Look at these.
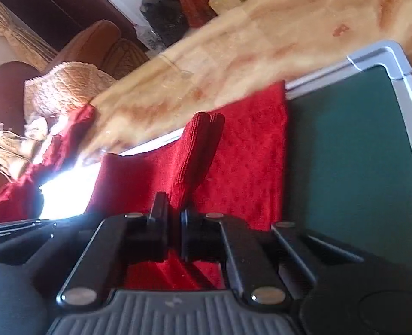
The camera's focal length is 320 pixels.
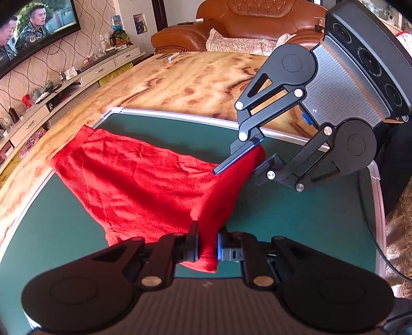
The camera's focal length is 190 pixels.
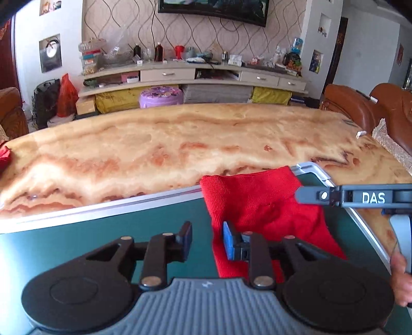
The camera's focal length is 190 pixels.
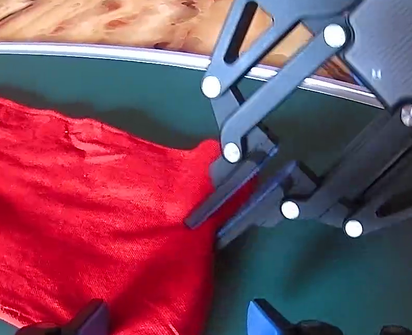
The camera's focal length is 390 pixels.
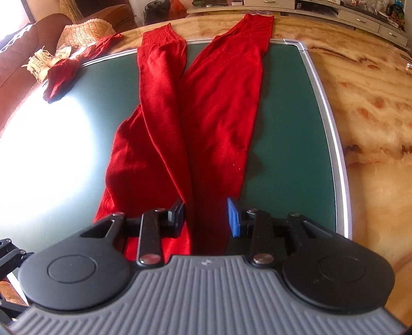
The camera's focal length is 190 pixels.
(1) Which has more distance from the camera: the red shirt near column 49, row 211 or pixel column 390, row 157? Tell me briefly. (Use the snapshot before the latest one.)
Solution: Farther: the red shirt near column 49, row 211
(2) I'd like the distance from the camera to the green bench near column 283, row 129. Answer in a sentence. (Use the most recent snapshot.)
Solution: It's about 216 millimetres away.
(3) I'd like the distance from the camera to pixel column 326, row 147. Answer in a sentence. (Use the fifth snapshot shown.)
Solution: I'd estimate 194 millimetres.
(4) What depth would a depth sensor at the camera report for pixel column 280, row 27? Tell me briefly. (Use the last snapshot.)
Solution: Close to 417 millimetres.
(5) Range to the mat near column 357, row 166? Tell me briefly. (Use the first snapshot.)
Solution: Somewhere near 189 millimetres.
